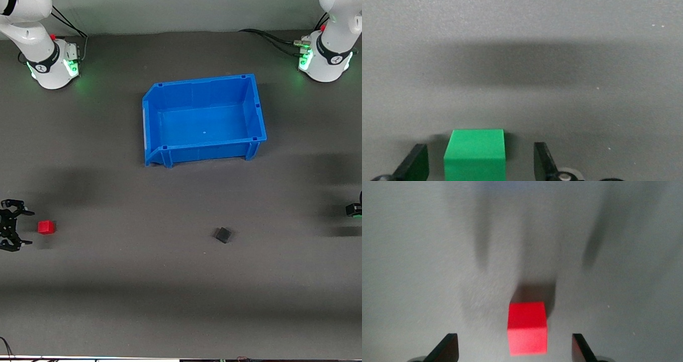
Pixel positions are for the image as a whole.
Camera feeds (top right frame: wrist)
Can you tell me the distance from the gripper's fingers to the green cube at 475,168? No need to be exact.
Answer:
About 3 cm straight-line.
